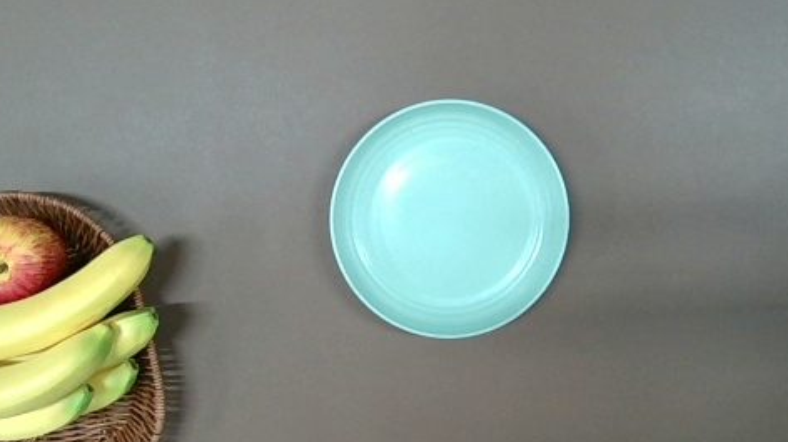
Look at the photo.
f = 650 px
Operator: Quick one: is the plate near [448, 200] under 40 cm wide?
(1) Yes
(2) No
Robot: 1
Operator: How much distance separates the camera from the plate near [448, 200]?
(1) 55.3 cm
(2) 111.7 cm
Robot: 1
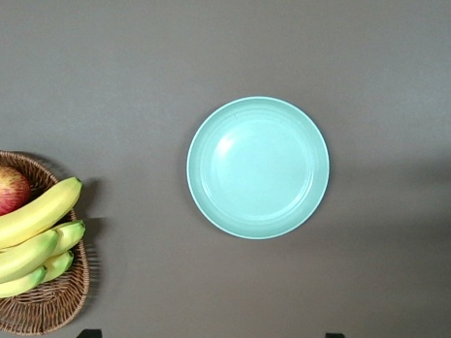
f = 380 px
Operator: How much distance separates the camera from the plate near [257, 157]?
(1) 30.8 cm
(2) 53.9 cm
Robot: 2
